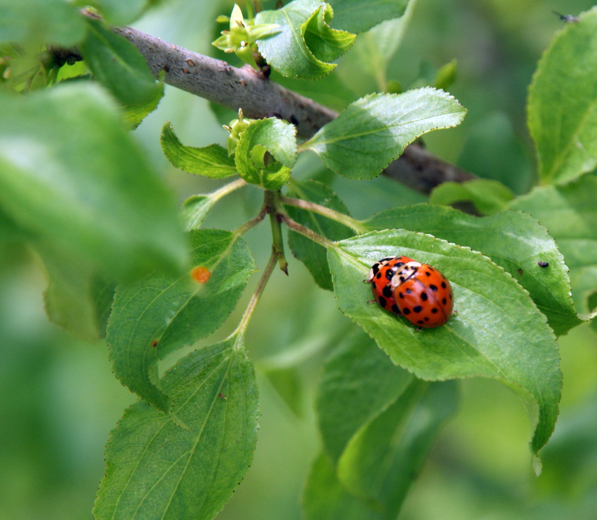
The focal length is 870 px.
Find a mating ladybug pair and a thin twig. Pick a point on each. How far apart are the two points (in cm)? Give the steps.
Mating ladybug pair: at (412, 291), depth ≈ 7.9 cm
Thin twig: at (271, 101), depth ≈ 8.9 cm
Gap in the image plane ≈ 2.3 cm
Depth gap = 8.9 - 7.9 = 1.0 cm
Distance = sqrt(gap in the image plane^2 + depth gap^2) = sqrt(2.3^2 + 1.0^2) = 2.5 cm
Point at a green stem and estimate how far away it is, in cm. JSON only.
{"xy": [326, 214], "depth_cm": 8.5}
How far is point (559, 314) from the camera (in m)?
0.080
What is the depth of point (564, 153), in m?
0.104
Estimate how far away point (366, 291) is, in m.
0.079
